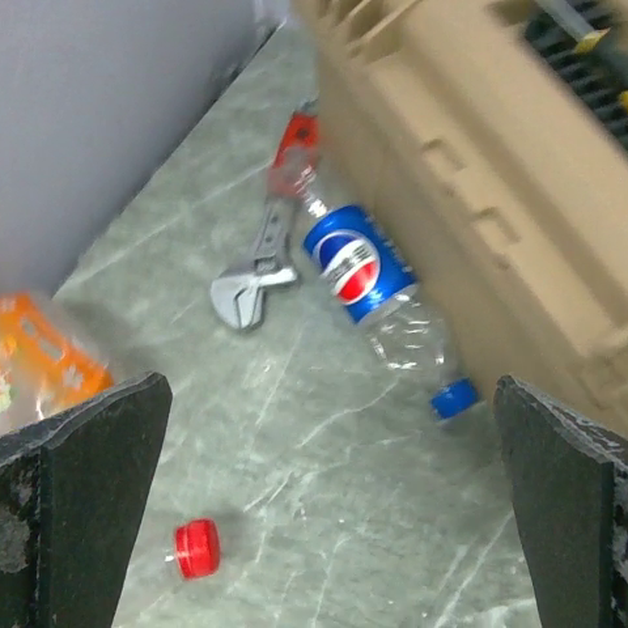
### To wedge a folded napkin into the gap between the blue-labelled bottle at (360, 264) and the red cap at (198, 537), which side of the blue-labelled bottle at (360, 264) should it go against, from the camera's view: right or left?
Options: left | right
left

### With scissors working down from the picture's top, which of the blue-labelled bottle at (360, 264) or the red cap at (198, 537) do they reach first?
Options: the blue-labelled bottle | the red cap
the blue-labelled bottle

### To push the red cap at (198, 537) away from the blue-labelled bottle at (360, 264), which side of the red cap at (198, 537) does my hand go on, left or right, from the camera's view?
Options: left | right
right

